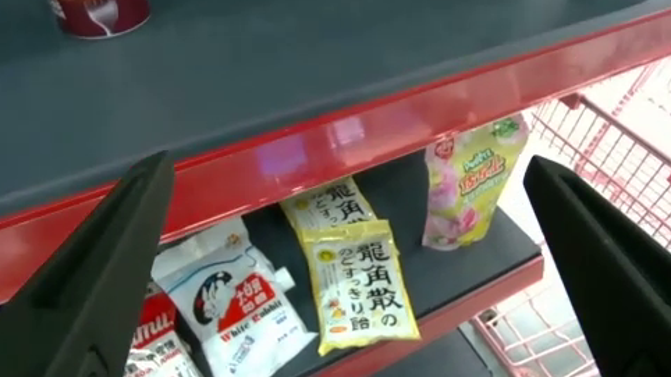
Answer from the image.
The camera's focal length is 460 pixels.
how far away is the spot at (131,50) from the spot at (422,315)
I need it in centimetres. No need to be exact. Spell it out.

Forty-nine centimetres.

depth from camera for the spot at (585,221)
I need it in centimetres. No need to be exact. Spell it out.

Ten centimetres.

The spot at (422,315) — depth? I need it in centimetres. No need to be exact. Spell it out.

Sixty-three centimetres.

